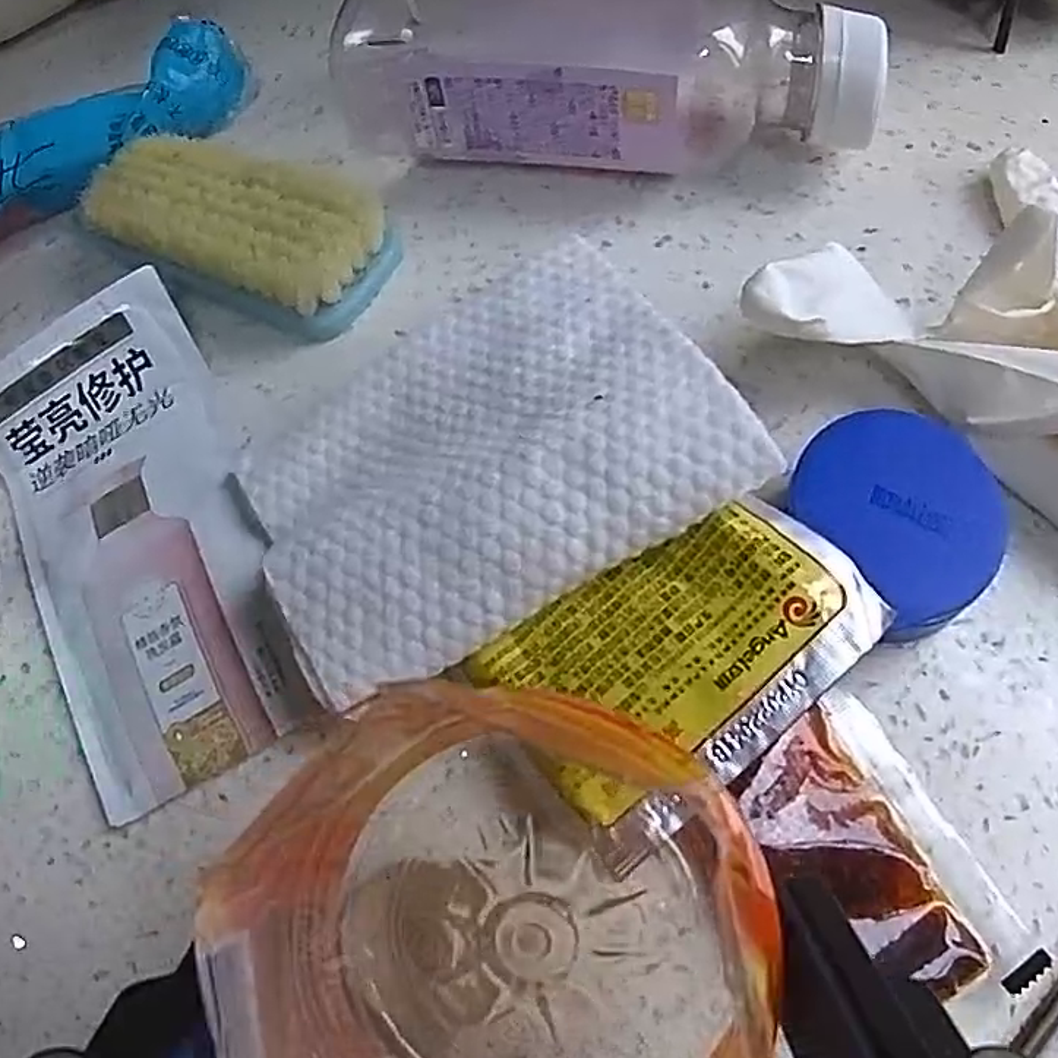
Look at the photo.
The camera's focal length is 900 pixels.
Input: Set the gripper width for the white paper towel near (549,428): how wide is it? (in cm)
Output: 9.9 centimetres
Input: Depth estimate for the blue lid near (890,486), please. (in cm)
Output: 16.5 centimetres
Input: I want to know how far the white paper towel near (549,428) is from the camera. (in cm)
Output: 17.4 centimetres
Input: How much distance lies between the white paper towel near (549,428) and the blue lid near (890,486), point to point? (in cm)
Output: 6.9 centimetres
